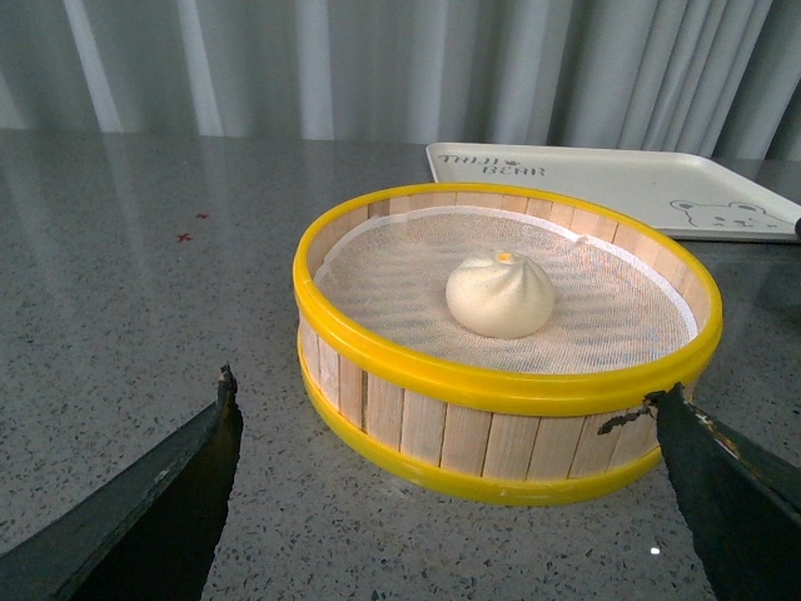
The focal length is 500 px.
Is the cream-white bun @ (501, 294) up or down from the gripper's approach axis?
Down
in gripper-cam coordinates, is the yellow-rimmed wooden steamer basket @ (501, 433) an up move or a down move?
Down
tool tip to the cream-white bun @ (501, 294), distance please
0.159 m
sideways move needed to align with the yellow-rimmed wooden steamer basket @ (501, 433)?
0.029 m to the right
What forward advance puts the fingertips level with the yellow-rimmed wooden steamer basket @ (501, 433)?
0.061 m
